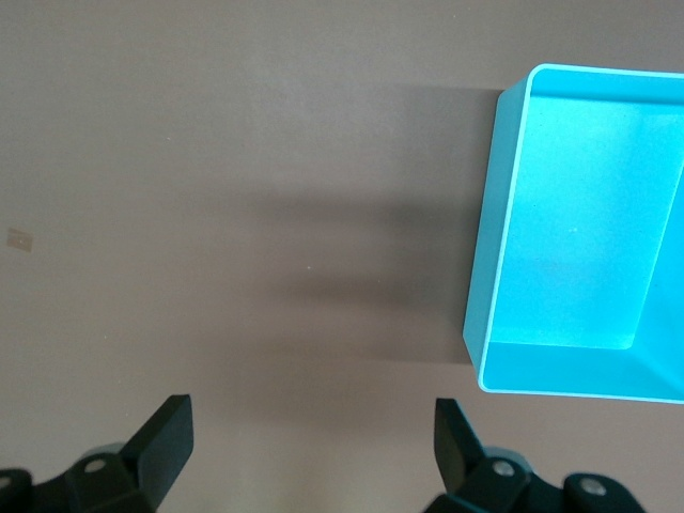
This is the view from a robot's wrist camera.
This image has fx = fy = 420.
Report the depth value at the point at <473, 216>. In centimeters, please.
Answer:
Depth: 48.8cm.
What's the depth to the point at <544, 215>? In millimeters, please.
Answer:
487mm from the camera.
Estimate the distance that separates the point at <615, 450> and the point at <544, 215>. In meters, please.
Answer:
Around 0.358m, point to point.
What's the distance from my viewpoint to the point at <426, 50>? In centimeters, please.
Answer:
It's 44.3cm away.
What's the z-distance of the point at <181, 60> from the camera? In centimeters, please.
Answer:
About 44.6cm from the camera.
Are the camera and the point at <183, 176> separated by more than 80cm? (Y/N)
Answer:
N
